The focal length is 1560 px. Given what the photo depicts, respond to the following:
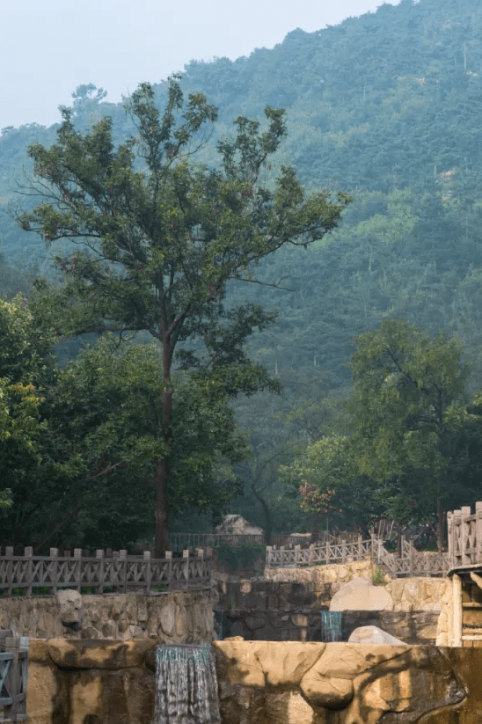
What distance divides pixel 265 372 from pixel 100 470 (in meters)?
6.65

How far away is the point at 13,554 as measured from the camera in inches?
1559

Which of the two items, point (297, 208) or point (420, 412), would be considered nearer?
point (297, 208)

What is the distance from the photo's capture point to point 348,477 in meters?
71.3

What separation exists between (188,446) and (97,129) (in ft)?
33.9

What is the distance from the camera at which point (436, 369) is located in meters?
67.9

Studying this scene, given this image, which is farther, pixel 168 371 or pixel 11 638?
pixel 168 371

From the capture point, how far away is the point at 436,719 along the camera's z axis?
2896 centimetres

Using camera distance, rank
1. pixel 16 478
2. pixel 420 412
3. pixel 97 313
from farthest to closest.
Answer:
pixel 420 412
pixel 97 313
pixel 16 478

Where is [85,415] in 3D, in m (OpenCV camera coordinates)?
(-4.69, 1.62, 47.07)

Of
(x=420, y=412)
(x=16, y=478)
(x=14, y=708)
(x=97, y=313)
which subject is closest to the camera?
(x=14, y=708)

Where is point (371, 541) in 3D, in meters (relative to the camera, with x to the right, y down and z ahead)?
(5.38, 7.39, 64.09)

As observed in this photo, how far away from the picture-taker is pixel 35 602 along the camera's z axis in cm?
3570

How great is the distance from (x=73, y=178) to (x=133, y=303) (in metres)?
4.44

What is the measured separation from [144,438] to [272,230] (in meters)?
8.80

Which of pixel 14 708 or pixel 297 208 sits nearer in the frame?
pixel 14 708

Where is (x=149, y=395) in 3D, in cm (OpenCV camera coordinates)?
(-277, 102, 4739)

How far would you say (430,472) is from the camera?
66506 millimetres

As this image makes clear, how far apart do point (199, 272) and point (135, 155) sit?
14.0ft

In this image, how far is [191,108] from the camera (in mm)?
53285

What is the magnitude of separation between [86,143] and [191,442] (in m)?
9.89

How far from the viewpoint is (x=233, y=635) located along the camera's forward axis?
1920 inches

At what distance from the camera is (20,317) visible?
1862 inches
